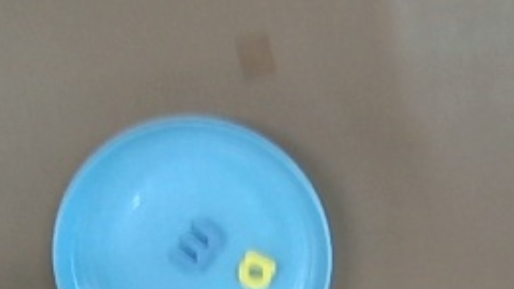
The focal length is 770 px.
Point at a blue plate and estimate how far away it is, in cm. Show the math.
Location: (190, 236)
Edges: (54, 256), (331, 256)
Apparent span = 331 - 54 = 277 px
Real span: about 19.6 cm
Distance from the camera = focal length * real span / apparent span = 770 * 19.6 / 277 = 54.5 cm
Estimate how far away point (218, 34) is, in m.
0.54
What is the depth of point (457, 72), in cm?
54.0
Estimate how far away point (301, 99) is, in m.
0.55
